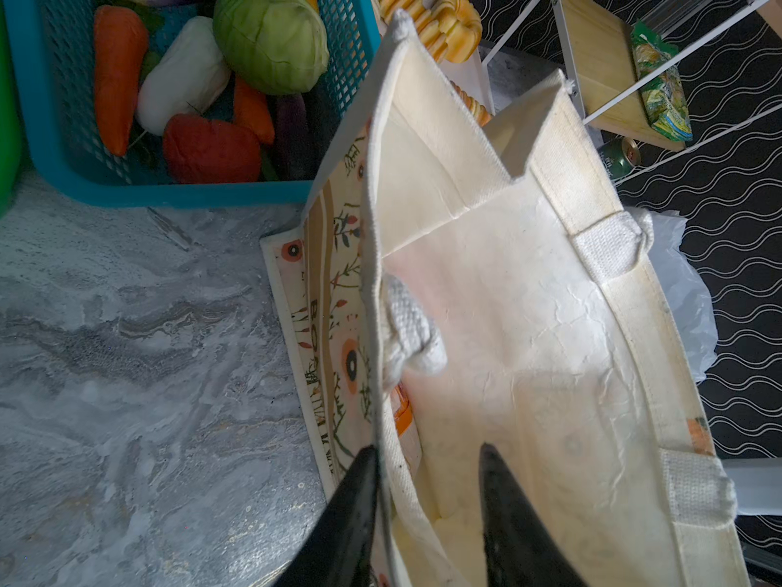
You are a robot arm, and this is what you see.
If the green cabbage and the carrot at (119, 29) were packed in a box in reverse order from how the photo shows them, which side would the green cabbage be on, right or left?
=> left
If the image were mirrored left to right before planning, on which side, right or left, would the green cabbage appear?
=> right
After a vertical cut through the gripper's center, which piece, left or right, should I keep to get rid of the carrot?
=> right
